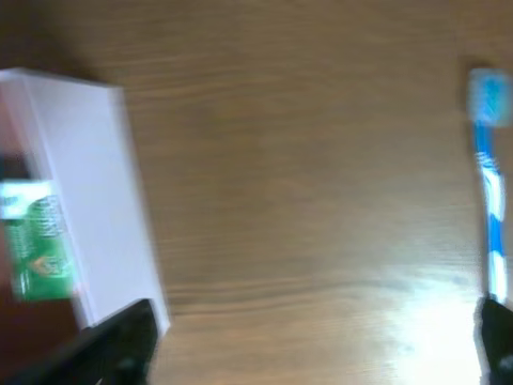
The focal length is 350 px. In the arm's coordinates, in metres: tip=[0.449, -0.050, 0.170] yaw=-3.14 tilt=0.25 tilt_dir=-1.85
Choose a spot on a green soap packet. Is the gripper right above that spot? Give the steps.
Green soap packet: at (30, 217)
Spot straight below the gripper: (293, 193)
Error right in the image ≈ -0.180 m
Error up in the image ≈ -0.012 m
Image right, in the arm's axes = (cos(yaw), sin(yaw)) = (cos(-3.14), sin(-3.14)) = (-1.000, -0.002)
Image up, in the arm's axes = (-sin(yaw), cos(yaw)) = (0.002, -1.000)
Move = error right × image right + error up × image up = -0.180 × (-1.000, -0.002) + (-0.012) × (0.002, -1.000) = (0.180, 0.012) m
Target = tip + move = (0.449, -0.050) + (0.180, 0.012) = (0.629, -0.038) m
Length of the move = √(0.180² + 0.012²) = 0.180 m
Lined up (within 0.02 m)? 0.180 ≥ 0.02, so no
